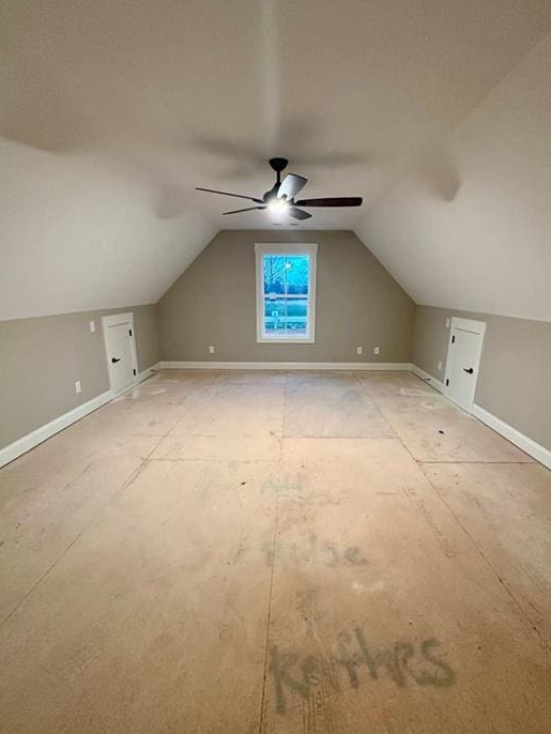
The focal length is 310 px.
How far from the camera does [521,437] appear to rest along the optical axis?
2.85 meters

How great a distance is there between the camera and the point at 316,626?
4.58 feet

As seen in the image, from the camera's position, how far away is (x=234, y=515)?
210 cm

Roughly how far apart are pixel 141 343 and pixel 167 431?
2281 millimetres

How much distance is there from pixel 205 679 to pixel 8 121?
283 centimetres

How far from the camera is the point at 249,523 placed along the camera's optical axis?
6.65 ft

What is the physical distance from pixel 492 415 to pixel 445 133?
8.93ft

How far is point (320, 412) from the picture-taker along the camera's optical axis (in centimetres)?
378

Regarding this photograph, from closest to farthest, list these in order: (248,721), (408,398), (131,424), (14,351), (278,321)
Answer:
(248,721) < (14,351) < (131,424) < (408,398) < (278,321)

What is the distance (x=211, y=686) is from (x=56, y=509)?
5.33ft

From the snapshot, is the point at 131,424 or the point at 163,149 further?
the point at 131,424

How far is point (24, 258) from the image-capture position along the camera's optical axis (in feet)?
8.15

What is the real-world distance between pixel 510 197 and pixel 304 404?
285 cm

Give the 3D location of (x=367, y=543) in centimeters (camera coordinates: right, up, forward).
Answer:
(56, -107, 185)

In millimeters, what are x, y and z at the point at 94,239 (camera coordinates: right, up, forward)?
(-1691, 1199, 3008)

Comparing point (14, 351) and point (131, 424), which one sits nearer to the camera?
point (14, 351)

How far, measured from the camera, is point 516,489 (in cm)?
229

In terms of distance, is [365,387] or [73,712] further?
[365,387]

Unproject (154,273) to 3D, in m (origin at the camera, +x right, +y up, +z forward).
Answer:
(-1.73, 1.35, 4.58)

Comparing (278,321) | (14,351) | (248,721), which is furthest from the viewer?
(278,321)

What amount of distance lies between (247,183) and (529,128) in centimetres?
225

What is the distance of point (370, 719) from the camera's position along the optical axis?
1.08 metres

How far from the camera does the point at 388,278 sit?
5313mm
